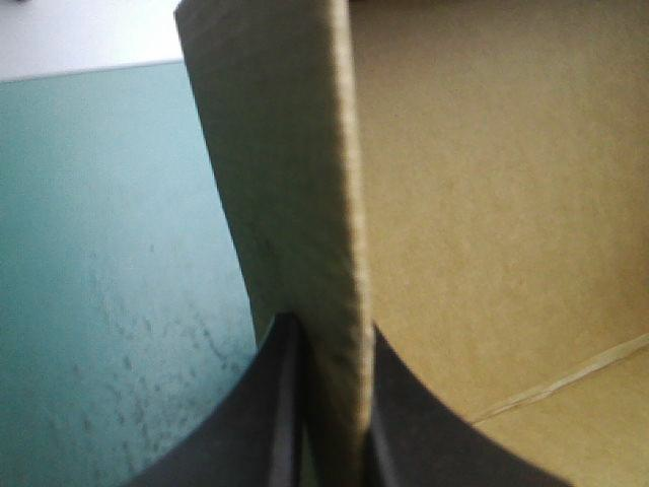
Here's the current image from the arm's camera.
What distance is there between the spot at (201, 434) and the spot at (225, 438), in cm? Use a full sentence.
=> As the crow flies, the spot at (201, 434) to the spot at (225, 438) is 0.4 centimeters.
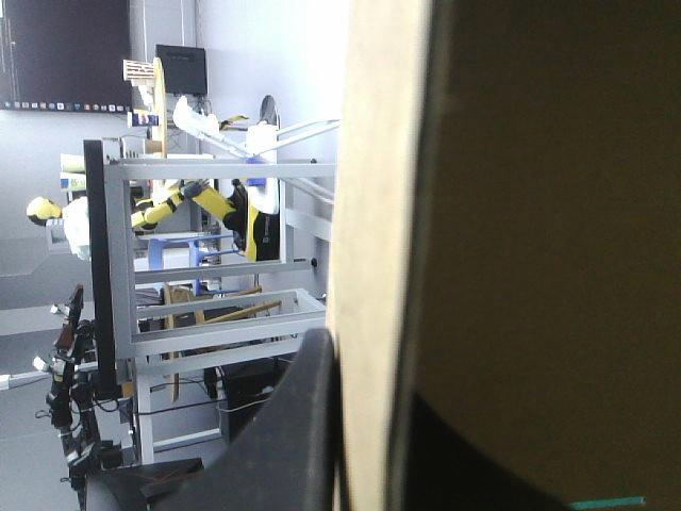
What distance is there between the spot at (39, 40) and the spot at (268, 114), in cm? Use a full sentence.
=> As the crow flies, the spot at (39, 40) to the spot at (268, 114) is 318.5 centimeters.
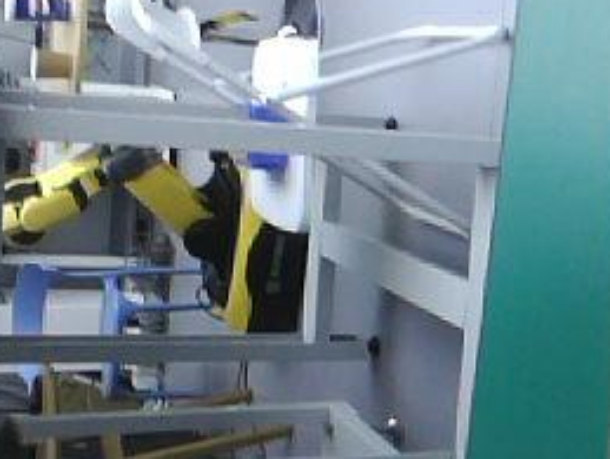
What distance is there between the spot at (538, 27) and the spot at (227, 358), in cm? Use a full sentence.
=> As the crow flies, the spot at (538, 27) to the spot at (227, 358) is 261.4 centimeters.
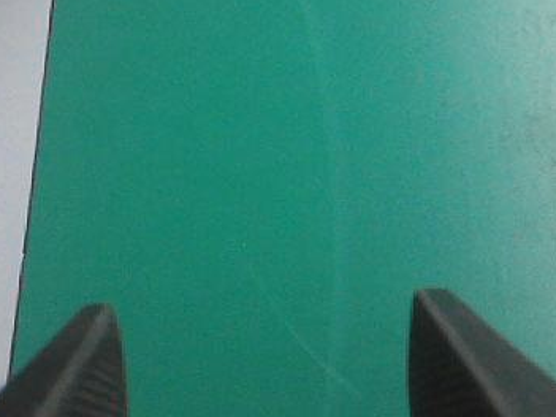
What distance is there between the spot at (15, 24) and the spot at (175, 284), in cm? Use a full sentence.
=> As the crow flies, the spot at (15, 24) to the spot at (175, 284) is 140.9 centimeters.
